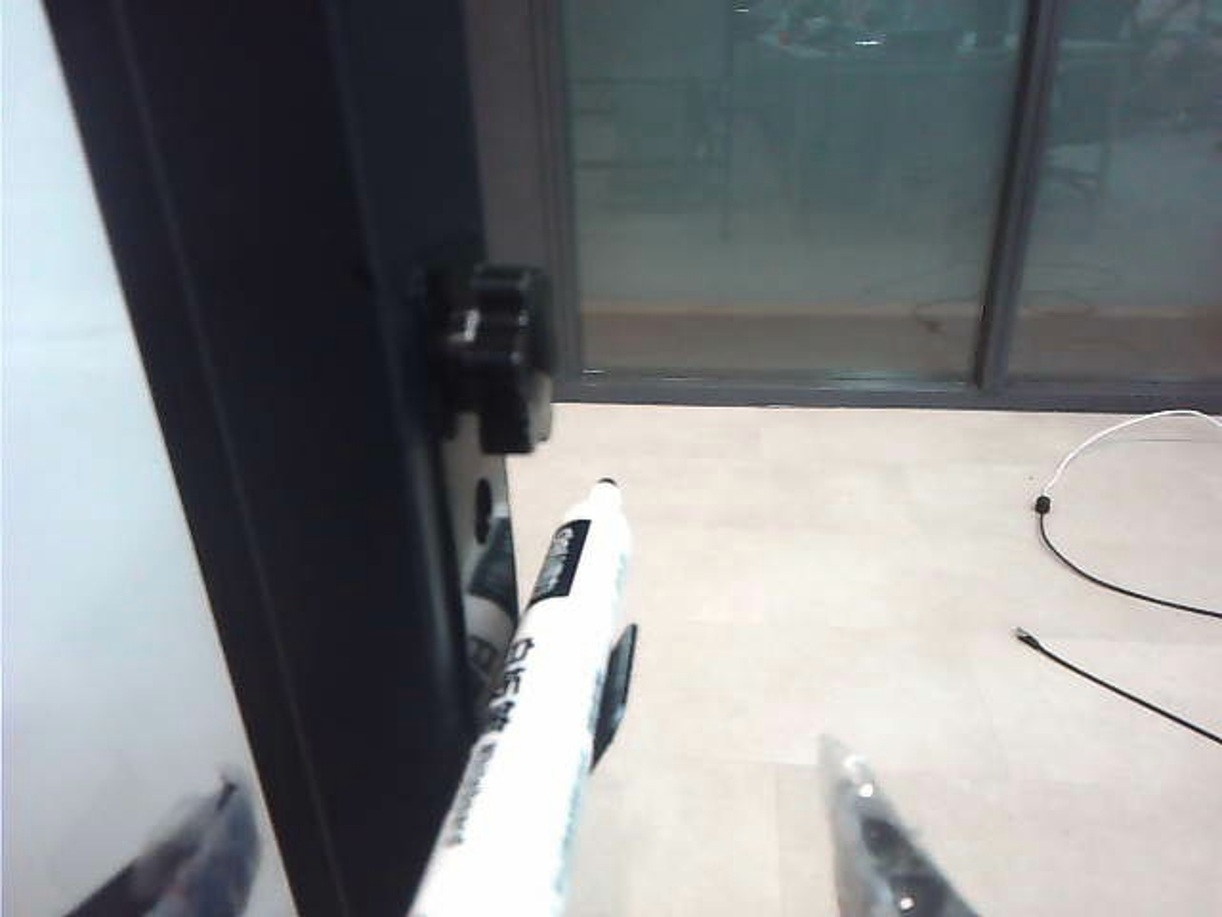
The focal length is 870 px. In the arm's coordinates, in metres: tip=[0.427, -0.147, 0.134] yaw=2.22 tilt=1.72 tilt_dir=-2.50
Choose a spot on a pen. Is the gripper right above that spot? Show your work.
Pen: pixel (545, 726)
Where the gripper would land: (542, 823)
Error right in the picture ≈ -0.002 m
Error up in the picture ≈ 0.015 m
Picture right, in the arm's axes = (cos(yaw), sin(yaw)) = (cos(2.22), sin(2.22)) = (-0.605, 0.797)
Picture up, in the arm's axes = (-sin(yaw), cos(yaw)) = (-0.797, -0.605)
Move = error right × picture right + error up × picture up = -0.002 × (-0.605, 0.797) + 0.015 × (-0.797, -0.605) = (-0.011, -0.011) m
Target = tip + move = (0.427, -0.147) + (-0.011, -0.011) = (0.416, -0.158) m
Distance to move = √((-0.011)² + (-0.011)²) = 0.016 m
Lined up (within 0.02 m)? 0.016 < 0.02, so yes
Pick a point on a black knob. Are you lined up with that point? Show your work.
Black knob: pixel (493, 352)
Where the gripper would land: (542, 823)
Error right in the picture ≈ -0.006 m
Error up in the picture ≈ 0.021 m
Picture right, in the arm's axes = (cos(yaw), sin(yaw)) = (cos(2.22), sin(2.22)) = (-0.605, 0.797)
Picture up, in the arm's axes = (-sin(yaw), cos(yaw)) = (-0.797, -0.605)
Move = error right × picture right + error up × picture up = -0.006 × (-0.605, 0.797) + 0.021 × (-0.797, -0.605) = (-0.013, -0.017) m
Target = tip + move = (0.427, -0.147) + (-0.013, -0.017) = (0.414, -0.164) m
Distance to move = √((-0.013)² + (-0.017)²) = 0.021 m
Lined up (within 0.02 m)? 0.021 ≥ 0.02, so no
